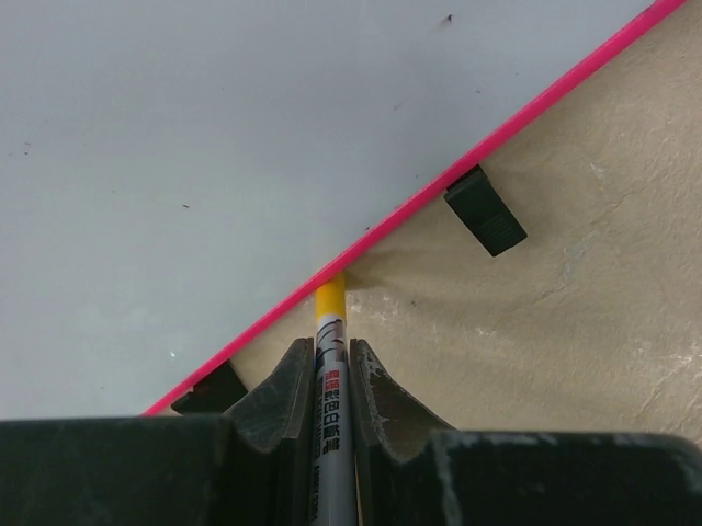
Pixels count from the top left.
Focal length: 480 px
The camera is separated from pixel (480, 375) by 18.9 cm.
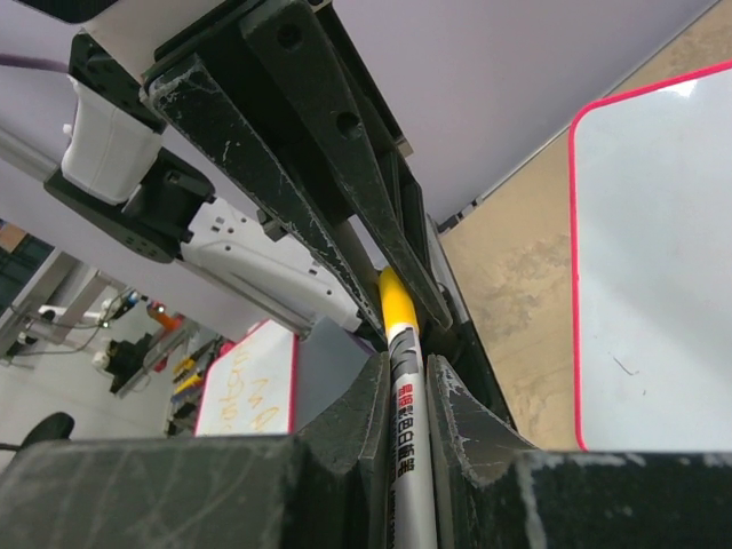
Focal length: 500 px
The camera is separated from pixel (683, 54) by 59.6 cm.
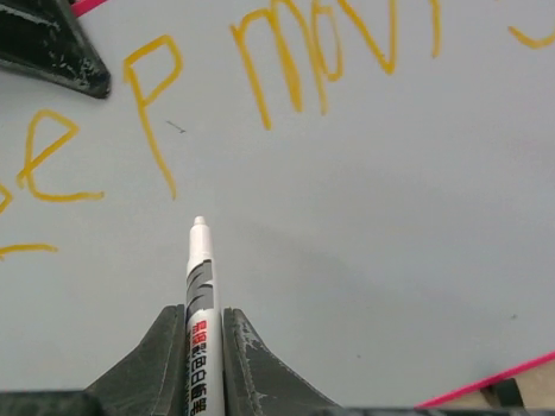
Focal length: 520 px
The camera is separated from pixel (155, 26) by 24.4 cm.
